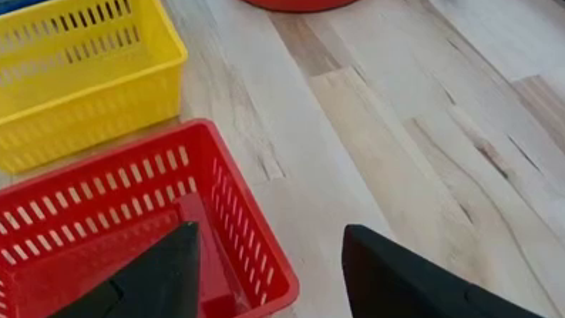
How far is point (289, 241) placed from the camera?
268 millimetres

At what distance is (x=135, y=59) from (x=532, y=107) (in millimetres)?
291

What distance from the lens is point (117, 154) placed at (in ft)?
0.77

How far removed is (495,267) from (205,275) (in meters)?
0.16

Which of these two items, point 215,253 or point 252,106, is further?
point 252,106

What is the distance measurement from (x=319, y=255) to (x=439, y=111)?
0.14 meters

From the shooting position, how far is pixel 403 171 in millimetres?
299

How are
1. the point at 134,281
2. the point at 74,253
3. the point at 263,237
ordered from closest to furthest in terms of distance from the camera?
the point at 134,281 < the point at 263,237 < the point at 74,253

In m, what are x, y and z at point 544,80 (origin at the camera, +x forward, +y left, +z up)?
(0.348, -0.183, 0.055)

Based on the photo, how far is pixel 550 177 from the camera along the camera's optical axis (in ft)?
0.97

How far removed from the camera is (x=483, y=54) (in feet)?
1.20

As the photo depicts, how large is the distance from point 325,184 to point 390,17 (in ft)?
0.58

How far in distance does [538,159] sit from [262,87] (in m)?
0.18

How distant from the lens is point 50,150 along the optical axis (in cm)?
29.0

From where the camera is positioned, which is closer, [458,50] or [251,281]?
[251,281]

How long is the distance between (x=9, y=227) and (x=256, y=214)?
0.14 m

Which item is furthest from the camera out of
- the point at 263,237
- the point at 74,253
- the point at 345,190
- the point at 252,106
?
the point at 252,106

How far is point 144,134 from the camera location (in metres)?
0.32

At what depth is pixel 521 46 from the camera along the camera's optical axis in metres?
0.37

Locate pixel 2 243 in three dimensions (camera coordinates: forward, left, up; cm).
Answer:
(23.5, 15.3, -4.6)

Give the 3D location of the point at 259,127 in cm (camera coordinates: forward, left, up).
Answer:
(32.2, 1.7, 2.2)

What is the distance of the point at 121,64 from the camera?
0.36 meters

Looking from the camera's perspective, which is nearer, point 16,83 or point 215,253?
point 215,253
